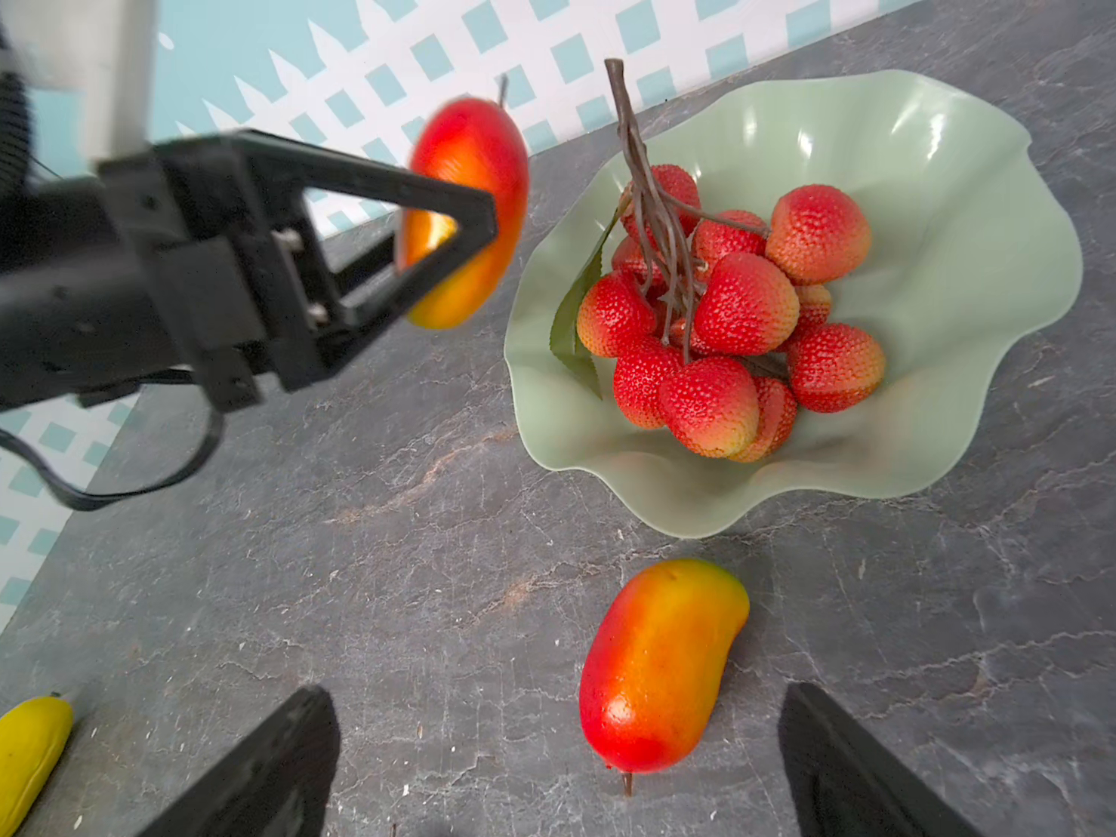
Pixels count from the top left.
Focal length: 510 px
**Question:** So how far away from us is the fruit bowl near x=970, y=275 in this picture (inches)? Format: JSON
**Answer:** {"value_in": 7.6}

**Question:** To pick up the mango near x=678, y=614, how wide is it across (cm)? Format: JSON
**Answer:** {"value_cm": 4.9}

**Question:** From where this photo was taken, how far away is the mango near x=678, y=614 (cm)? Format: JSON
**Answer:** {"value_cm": 19.1}

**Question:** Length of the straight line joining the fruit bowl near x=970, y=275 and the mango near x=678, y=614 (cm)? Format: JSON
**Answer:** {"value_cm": 16.4}

